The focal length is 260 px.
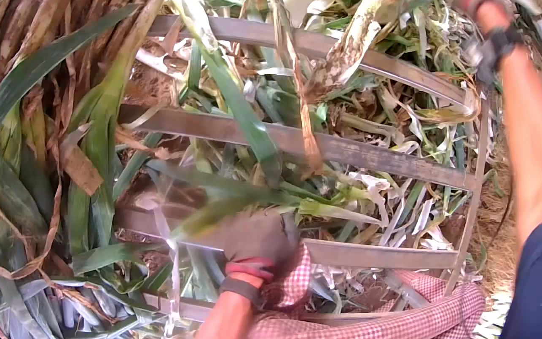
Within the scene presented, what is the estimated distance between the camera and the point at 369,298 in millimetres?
742

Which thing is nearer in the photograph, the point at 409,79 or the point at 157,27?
the point at 157,27

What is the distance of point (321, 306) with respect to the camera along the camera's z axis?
71.2cm

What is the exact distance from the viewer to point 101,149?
274 mm

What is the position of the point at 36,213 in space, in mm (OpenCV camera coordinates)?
(-272, 50, 204)

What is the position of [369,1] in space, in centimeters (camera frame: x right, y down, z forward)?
(18.0, -29.4, 36.1)

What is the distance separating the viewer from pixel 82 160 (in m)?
0.251

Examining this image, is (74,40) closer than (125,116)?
Yes

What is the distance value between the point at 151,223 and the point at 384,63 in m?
0.482

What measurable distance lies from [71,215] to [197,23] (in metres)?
0.334

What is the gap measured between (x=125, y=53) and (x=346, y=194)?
1.816ft

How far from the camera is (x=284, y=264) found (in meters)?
0.379

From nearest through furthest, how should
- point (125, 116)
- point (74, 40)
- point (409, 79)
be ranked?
point (74, 40) < point (125, 116) < point (409, 79)

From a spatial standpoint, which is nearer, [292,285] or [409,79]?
[292,285]

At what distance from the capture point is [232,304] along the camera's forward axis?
30.9 centimetres

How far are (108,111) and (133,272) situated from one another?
0.753 ft

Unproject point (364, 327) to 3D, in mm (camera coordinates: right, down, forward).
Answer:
(151, 242, 328)

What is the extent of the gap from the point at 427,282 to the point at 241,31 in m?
0.733

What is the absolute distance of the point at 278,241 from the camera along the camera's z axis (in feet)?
1.196

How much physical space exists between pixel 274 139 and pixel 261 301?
239mm

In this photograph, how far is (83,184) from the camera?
0.250 metres

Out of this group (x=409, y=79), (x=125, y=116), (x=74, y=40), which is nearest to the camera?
(x=74, y=40)

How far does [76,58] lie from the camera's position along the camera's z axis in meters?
0.258
